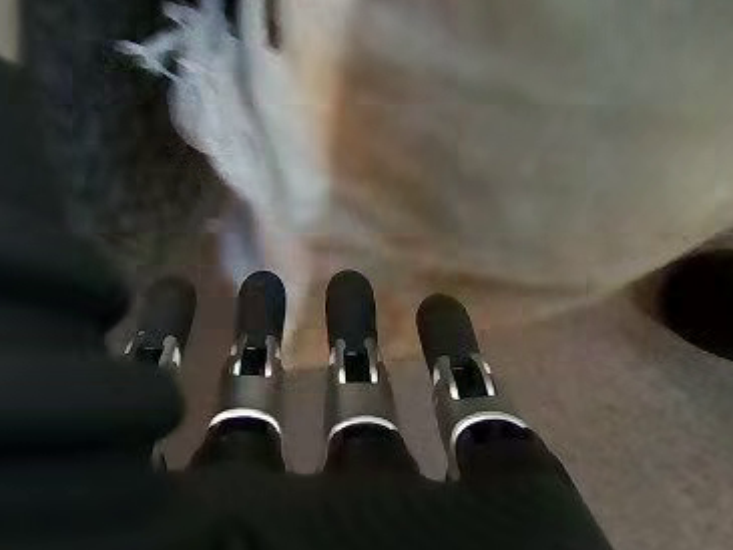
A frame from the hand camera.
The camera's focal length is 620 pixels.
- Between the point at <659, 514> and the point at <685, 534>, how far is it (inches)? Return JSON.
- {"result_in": 0.7}
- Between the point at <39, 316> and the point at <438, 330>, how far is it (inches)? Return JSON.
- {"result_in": 4.1}
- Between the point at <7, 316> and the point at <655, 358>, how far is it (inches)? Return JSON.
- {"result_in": 20.1}
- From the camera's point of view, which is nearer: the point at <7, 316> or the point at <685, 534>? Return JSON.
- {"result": "point at <7, 316>"}
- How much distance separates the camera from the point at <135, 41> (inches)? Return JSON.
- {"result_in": 8.0}
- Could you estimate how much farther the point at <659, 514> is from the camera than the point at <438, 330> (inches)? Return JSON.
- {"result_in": 15.0}
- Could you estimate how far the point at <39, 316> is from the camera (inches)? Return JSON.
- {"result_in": 2.0}
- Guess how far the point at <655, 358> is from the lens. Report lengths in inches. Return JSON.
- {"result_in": 19.9}
